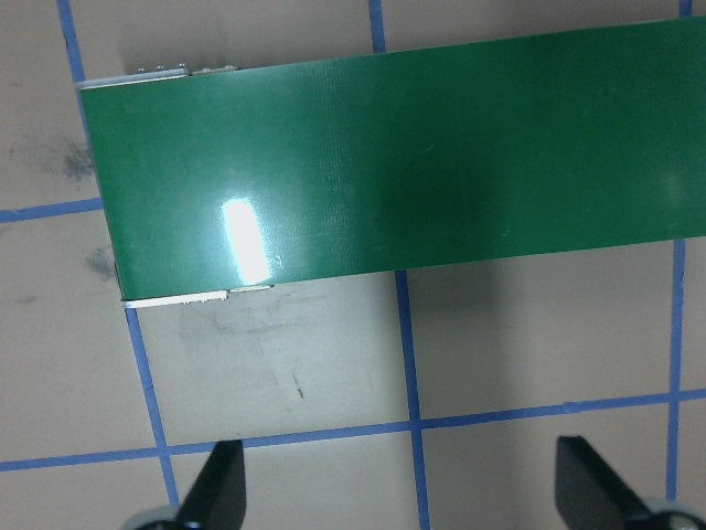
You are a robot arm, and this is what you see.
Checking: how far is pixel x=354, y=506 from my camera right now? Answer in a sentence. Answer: From the viewpoint of this photo, pixel x=354, y=506 is 19.5 inches away.
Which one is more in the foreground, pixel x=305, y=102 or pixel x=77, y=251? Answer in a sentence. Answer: Pixel x=305, y=102 and pixel x=77, y=251 differ in depth, and the closer of them is pixel x=305, y=102.
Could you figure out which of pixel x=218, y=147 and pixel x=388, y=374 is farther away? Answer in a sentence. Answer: Ranking pixel x=218, y=147 and pixel x=388, y=374 by depth, the farther comes out as pixel x=388, y=374.
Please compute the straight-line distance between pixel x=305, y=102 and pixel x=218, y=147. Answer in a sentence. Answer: distance from pixel x=305, y=102 to pixel x=218, y=147 is roughly 2.7 inches
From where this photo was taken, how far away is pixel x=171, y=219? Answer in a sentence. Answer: Pixel x=171, y=219 is at a depth of 14.5 inches.
